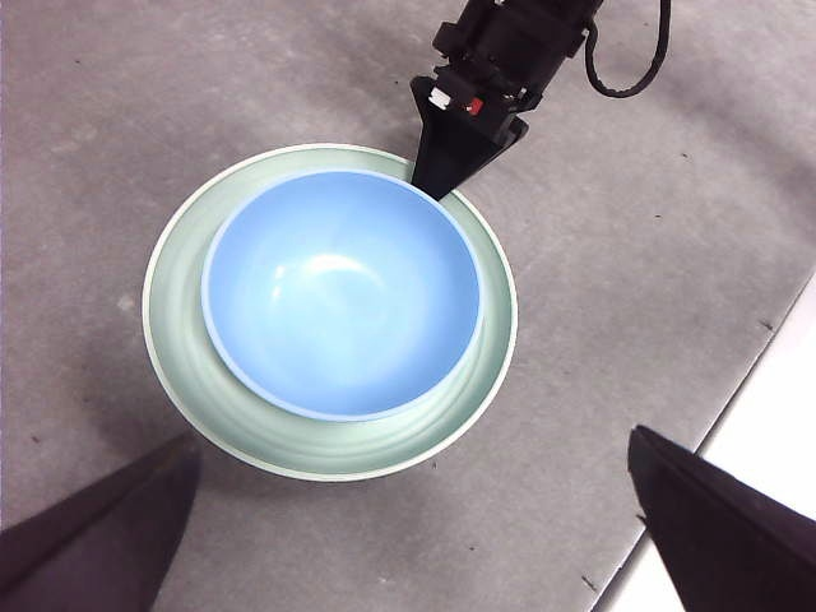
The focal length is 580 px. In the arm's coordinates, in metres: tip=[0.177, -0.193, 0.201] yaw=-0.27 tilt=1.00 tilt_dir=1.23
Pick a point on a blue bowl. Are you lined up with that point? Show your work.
Blue bowl: pixel (341, 302)
Going straight down, the gripper lands at: (382, 606)
Gap right in the image ≈ -0.030 m
Gap up in the image ≈ 0.148 m
Image right, in the arm's axes = (cos(yaw), sin(yaw)) = (cos(-0.27), sin(-0.27)) = (0.964, -0.267)
Image up, in the arm's axes = (-sin(yaw), cos(yaw)) = (0.267, 0.964)
Move = gap right · image right + gap up · image up = -0.030 · (0.964, -0.267) + 0.148 · (0.267, 0.964) = (0.011, 0.151) m
New position = tip + move = (0.177, -0.193) + (0.011, 0.151) = (0.188, -0.042) m
Length of the move = √(0.011² + 0.151²) = 0.151 m
Lined up (within 0.02 m)? 0.151 ≥ 0.02, so no
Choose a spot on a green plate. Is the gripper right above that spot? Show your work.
Green plate: pixel (282, 443)
Going straight down, the gripper lands at: (382, 606)
Gap right in the image ≈ -0.050 m
Gap up in the image ≈ 0.061 m
Image right, in the arm's axes = (cos(yaw), sin(yaw)) = (cos(-0.27), sin(-0.27)) = (0.964, -0.267)
Image up, in the arm's axes = (-sin(yaw), cos(yaw)) = (0.267, 0.964)
Move = gap right · image right + gap up · image up = -0.050 · (0.964, -0.267) + 0.061 · (0.267, 0.964) = (-0.032, 0.072) m
New position = tip + move = (0.177, -0.193) + (-0.032, 0.072) = (0.145, -0.121) m
Length of the move = √((-0.032)² + 0.072²) = 0.079 m
Lined up (within 0.02 m)? 0.079 ≥ 0.02, so no
